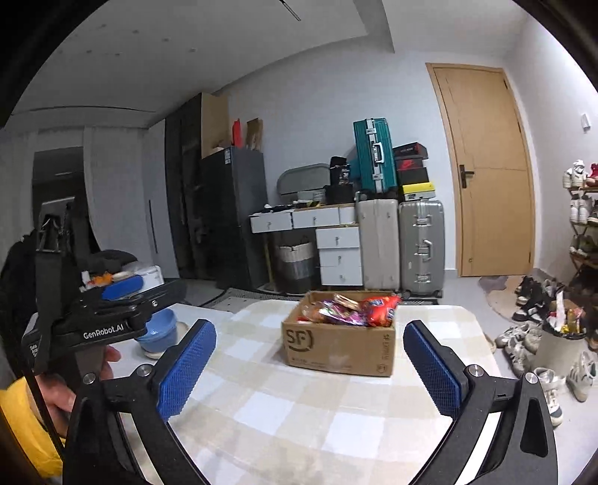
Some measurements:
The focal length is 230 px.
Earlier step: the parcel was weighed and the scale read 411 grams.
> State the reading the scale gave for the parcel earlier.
The scale read 411 grams.
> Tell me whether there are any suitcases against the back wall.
Yes, there are suitcases.
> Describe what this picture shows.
A gripper with blue-padded jaws faces an open cardboard box of packaged items on a checked tablecloth, in a room with suitcases, drawers, a door and shoes.
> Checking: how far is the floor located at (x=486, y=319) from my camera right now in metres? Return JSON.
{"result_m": 1.12}
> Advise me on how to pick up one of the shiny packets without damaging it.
Grip it gently by an edge and lift slowly.
